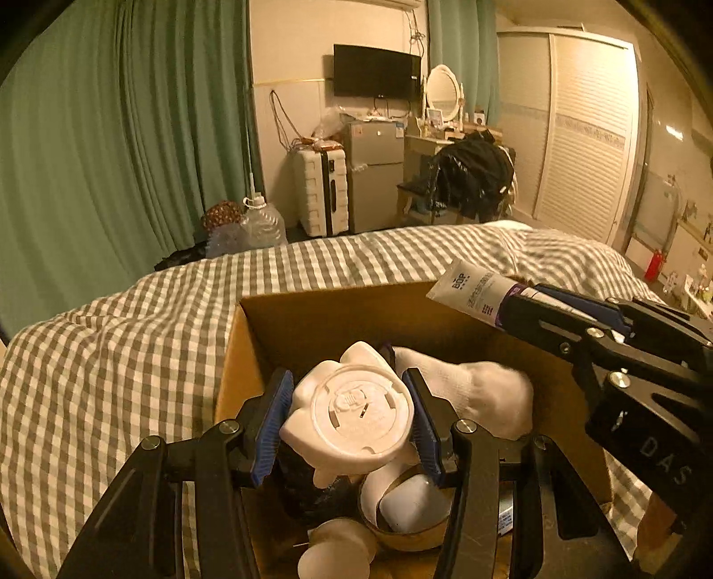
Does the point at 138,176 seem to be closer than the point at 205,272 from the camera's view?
No

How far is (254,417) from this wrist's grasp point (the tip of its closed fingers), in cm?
5.8

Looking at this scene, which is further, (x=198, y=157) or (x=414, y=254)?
(x=198, y=157)

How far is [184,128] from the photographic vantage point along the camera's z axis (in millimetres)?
1372

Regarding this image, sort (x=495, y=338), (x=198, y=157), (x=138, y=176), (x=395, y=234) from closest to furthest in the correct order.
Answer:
(x=495, y=338) < (x=395, y=234) < (x=138, y=176) < (x=198, y=157)

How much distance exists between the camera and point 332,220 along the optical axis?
1757 mm

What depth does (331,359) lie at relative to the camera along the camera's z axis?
225 millimetres

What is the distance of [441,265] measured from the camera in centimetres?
32.4

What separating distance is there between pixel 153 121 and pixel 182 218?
81.7cm

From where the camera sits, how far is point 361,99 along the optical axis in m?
1.63

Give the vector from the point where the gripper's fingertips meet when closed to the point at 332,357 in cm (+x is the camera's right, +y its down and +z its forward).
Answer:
(-1.1, 0.8, 9.3)

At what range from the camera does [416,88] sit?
164.8cm

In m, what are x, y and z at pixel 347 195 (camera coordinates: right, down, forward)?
(0.007, -0.737, 1.743)

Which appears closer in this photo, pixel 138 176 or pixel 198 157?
pixel 138 176

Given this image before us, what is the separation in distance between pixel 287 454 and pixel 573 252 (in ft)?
1.37

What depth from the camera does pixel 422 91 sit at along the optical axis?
5.403 ft

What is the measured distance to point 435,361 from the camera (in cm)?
18.0

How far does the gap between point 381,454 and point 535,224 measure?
2.81 m

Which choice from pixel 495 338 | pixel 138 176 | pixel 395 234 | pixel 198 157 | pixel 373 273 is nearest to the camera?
pixel 495 338

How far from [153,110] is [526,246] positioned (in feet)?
7.21

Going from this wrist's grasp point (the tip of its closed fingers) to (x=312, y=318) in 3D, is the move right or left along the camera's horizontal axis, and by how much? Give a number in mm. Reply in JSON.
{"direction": "left", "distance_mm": 23}

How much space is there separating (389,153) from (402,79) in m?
0.76

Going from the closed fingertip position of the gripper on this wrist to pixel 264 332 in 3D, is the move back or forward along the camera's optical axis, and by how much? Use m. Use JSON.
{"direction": "forward", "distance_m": 0.061}

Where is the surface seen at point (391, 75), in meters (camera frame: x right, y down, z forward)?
(0.346, -1.760, 1.528)

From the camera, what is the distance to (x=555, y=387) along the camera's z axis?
0.14 meters

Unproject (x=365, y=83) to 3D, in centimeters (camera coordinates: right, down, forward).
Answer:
(14.4, -163.5, 153.9)

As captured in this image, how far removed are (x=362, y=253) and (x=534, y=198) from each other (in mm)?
2583
